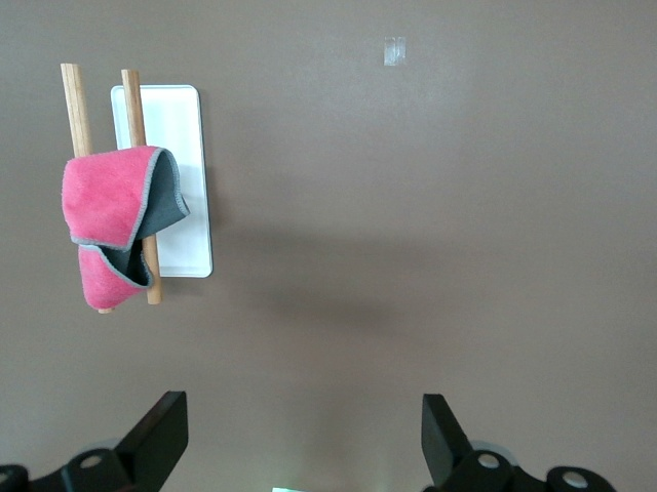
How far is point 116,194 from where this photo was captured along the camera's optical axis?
37.7cm

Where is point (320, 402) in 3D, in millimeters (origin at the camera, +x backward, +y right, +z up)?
(-576, -16, -221)

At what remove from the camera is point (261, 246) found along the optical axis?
0.523 m

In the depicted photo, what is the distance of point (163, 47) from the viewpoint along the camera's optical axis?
470 mm

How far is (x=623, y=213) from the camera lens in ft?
1.608

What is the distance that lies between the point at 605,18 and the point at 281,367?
1.905ft

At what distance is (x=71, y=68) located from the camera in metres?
0.356

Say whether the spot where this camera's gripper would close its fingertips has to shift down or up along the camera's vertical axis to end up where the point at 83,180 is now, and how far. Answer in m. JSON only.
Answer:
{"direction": "up", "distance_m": 0.128}

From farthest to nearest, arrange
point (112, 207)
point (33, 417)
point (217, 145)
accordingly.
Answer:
point (33, 417) > point (217, 145) > point (112, 207)

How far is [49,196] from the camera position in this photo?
0.522 metres

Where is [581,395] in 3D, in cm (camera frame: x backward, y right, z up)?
(-55.3, 35.0, -20.3)

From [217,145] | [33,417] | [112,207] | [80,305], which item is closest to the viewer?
[112,207]

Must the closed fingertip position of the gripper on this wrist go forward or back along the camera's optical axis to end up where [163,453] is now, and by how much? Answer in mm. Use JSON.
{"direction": "back", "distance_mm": 35}

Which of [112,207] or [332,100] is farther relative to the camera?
[332,100]

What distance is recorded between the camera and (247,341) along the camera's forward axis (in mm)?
558

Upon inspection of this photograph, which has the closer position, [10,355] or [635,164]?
[635,164]

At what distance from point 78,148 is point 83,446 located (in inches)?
19.43

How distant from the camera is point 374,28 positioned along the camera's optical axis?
45.3 centimetres

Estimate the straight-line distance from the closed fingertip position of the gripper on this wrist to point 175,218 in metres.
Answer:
0.306

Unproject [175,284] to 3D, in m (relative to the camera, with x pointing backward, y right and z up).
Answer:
(-0.543, -0.214, -0.047)

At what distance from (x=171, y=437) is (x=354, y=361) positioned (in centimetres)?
43.9

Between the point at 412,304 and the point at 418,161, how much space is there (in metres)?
0.188

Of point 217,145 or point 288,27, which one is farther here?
point 217,145

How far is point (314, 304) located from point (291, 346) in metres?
0.072

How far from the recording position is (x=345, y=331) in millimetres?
547

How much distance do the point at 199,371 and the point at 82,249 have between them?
0.870ft

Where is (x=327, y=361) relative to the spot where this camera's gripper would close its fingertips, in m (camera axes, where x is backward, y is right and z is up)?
(-0.395, 0.005, -0.094)
